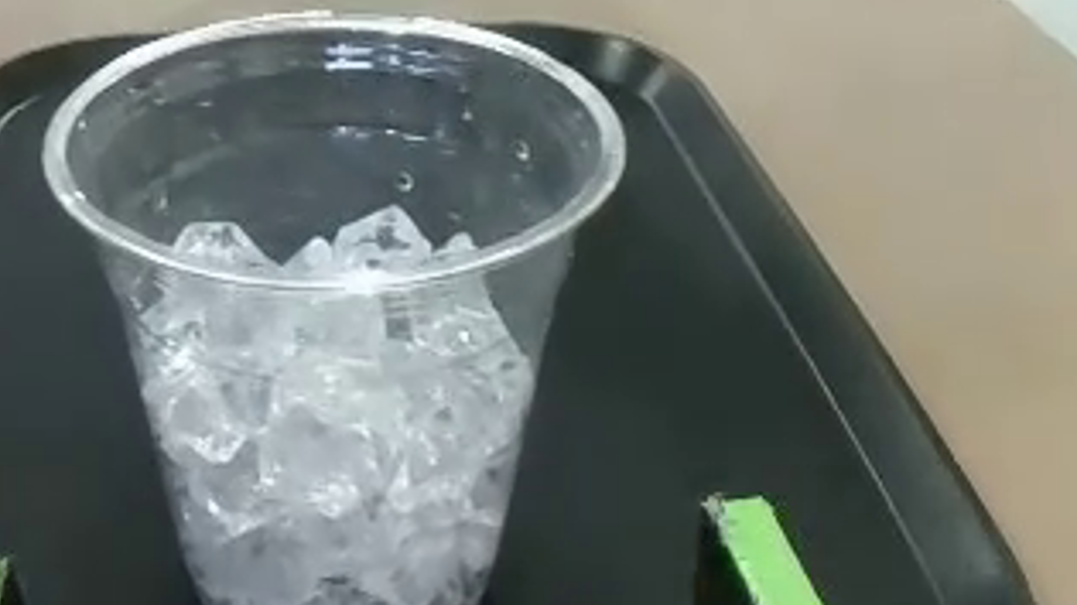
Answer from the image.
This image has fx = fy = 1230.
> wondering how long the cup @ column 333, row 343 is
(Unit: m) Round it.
0.11
